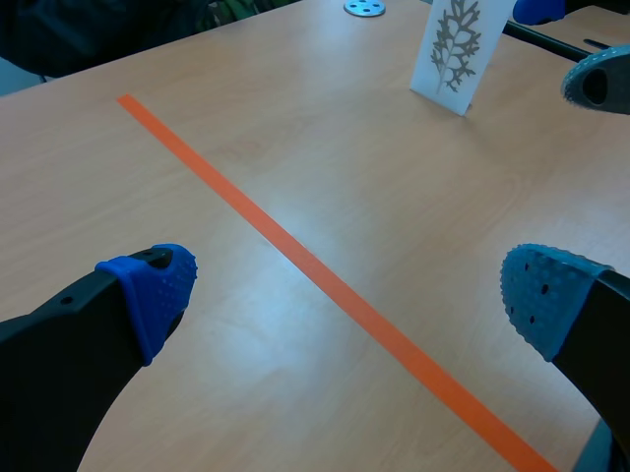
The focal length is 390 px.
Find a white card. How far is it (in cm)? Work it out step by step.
Position in the image: (463, 33)
Endpoints: (425, 30), (489, 58)
Span in the image = √((489 − 425)² + (58 − 30)²) = 70 px
Real span ≈ 8.2 cm
Distance = focal length × real span ÷ span in the image = 390 × 8.2 ÷ 70 = 45.7 cm
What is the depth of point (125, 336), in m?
0.087
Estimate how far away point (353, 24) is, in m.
0.611
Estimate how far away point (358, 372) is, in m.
0.285
